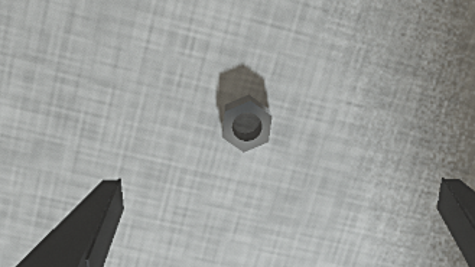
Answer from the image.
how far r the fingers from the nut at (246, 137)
approximately 2.8 inches

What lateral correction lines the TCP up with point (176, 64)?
left: 1.5 inches

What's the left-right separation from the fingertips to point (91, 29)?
left: 2.8 inches

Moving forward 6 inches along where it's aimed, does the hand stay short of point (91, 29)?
no

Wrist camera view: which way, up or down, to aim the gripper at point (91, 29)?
up

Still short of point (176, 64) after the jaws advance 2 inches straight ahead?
yes

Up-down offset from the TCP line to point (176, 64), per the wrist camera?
up: 0.4 inches

